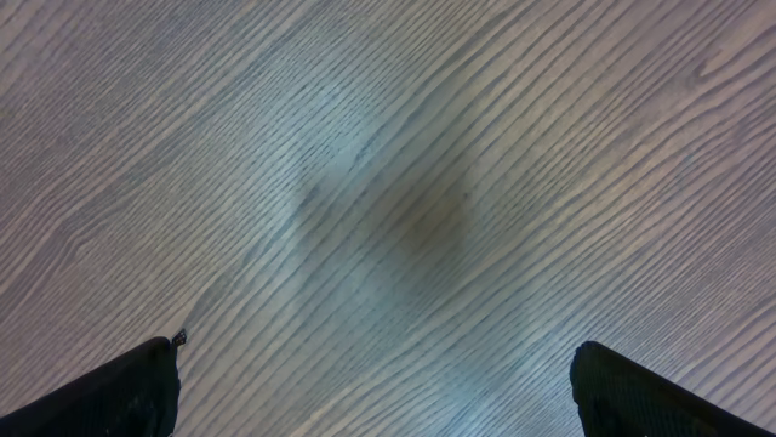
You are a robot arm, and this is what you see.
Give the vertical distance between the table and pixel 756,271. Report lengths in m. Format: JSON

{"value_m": 0.000}

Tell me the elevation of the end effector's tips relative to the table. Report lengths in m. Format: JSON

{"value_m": 0.178}

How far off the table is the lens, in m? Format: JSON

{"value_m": 0.267}

